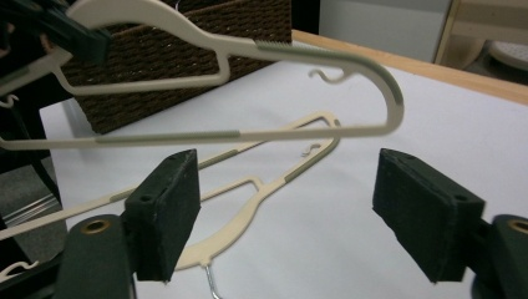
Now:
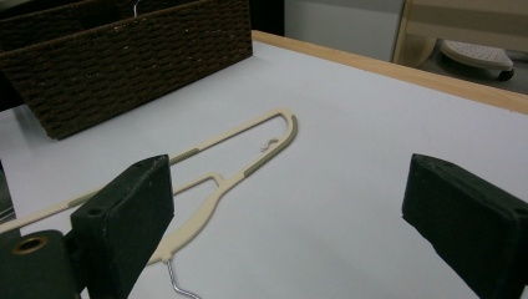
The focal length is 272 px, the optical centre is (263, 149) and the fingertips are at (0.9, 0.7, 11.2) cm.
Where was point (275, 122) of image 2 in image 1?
[317, 126]
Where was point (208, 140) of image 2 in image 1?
[248, 141]
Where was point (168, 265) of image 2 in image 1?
[207, 271]
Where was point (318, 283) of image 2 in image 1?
out of view
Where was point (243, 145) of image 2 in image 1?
[284, 148]
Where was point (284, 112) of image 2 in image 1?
[326, 116]
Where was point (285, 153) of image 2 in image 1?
[328, 160]
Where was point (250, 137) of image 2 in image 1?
[291, 141]
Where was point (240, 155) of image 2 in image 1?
[281, 159]
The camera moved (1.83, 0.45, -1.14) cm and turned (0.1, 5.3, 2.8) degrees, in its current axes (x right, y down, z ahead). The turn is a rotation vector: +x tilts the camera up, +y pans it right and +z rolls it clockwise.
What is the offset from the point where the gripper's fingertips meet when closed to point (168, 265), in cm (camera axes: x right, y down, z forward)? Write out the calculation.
Match in image 1: (207, 271)
Lens distortion: small
With the camera's turn undone = (207, 271) rotated by (-0.1, -5.3, -2.8) degrees = (186, 278)
Shift in x = 186 - 168 = 18 px
Pixels from centre = 186 - 263 = -77 px
Depth = (focal length * move right - pixels from centre * move ahead) / shift = (272 * 1.83 - (-77) * (-1.14)) / 18 = (497.76 - 87.78) / 18 = 409.98 / 18 = 22.8 cm
Right of the camera: about -8.0 cm
Down from the camera: about 9.9 cm
From the fingertips = (right, down, depth) - fingertips = (-8.0, 9.9, 22.8) - (0.9, 0.7, 11.2) = (-8.9, 9.2, 11.6) cm
If I closed now, would that point be between the fingertips? no
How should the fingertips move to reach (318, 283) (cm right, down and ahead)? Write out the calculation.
Match in image 1: out of view, so can't triangulate
Estimated depth: about 20.1 cm
Right of the camera = (x - centre x) * depth / focal length = (318 - 263) * 20.1 / 272 = 4.1 cm
Down from the camera = (y - centre y) * depth / focal length = (283 - 149) * 20.1 / 272 = 9.9 cm
From the fingertips = (right, down, depth) - fingertips = (4.1, 9.9, 20.1) - (0.9, 0.7, 11.2) = (3.2, 9.2, 8.9) cm
If I closed now, would that point be between the fingertips? no
